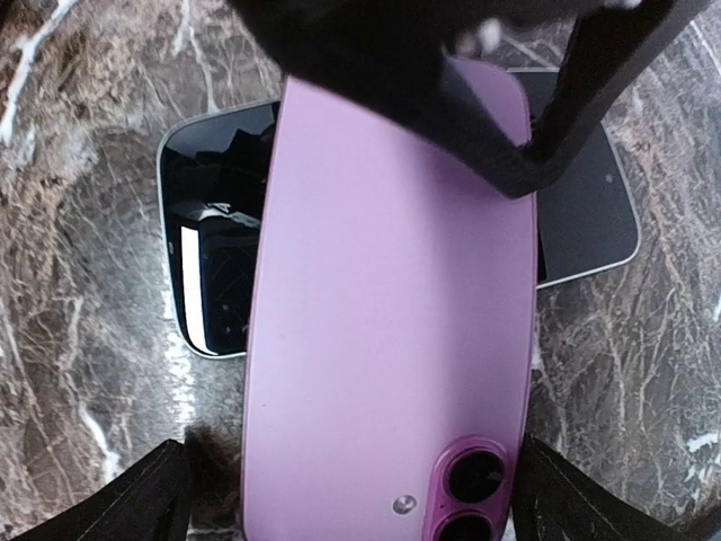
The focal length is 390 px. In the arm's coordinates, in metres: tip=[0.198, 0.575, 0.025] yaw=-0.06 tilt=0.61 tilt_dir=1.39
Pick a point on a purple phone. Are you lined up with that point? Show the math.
Purple phone: pixel (389, 304)
Spot straight below the gripper: (351, 467)
Error right in the image ≈ 0.007 m
Error up in the image ≈ 0.044 m
Image right, in the arm's axes = (cos(yaw), sin(yaw)) = (cos(-0.06), sin(-0.06)) = (0.998, -0.060)
Image up, in the arm's axes = (-sin(yaw), cos(yaw)) = (0.060, 0.998)
Move = error right * image right + error up * image up = 0.007 * (0.998, -0.060) + 0.044 * (0.060, 0.998) = (0.010, 0.043) m
Target = tip + move = (0.198, 0.575) + (0.010, 0.043) = (0.208, 0.618) m
Length of the move = sqrt(0.010^2 + 0.043^2) = 0.044 m
Lined up (within 0.02 m)? 0.044 >= 0.02, so no
